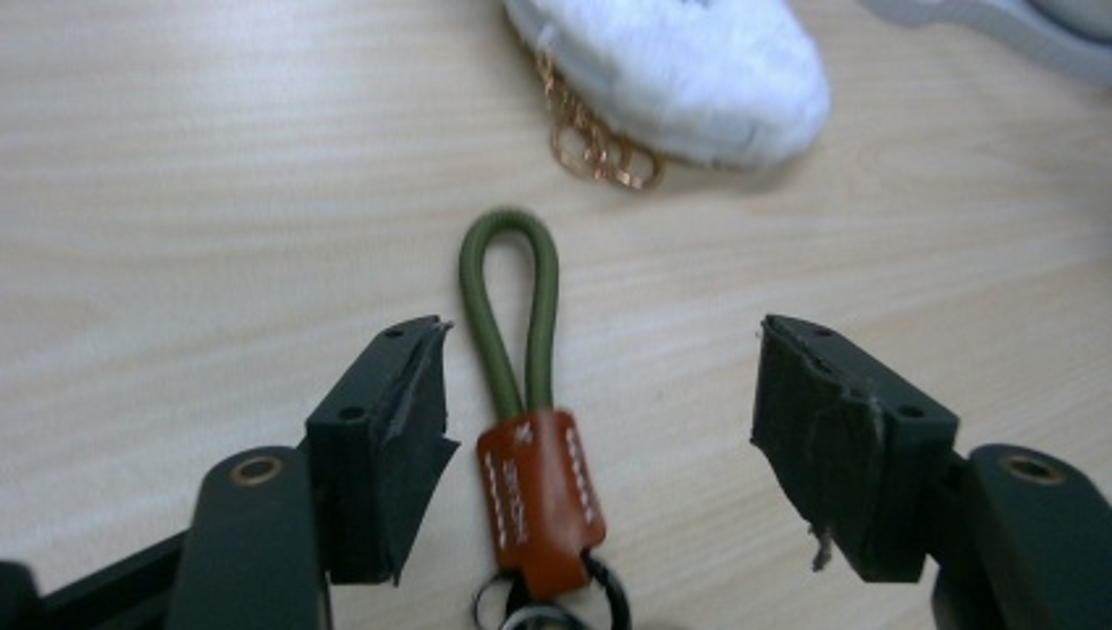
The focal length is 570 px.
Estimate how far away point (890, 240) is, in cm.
22.9
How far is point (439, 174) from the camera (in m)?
0.180
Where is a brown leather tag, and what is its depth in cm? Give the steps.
Pixel: (541, 502)
Edges: (514, 420), (565, 592)
Size in the image = √((565 - 514)² + (592 - 420)²) = 179 px
Real size ≈ 3.9 cm
Distance = focal length × real size / size in the image = 570 × 3.9 / 179 = 12.4 cm
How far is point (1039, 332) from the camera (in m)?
0.228
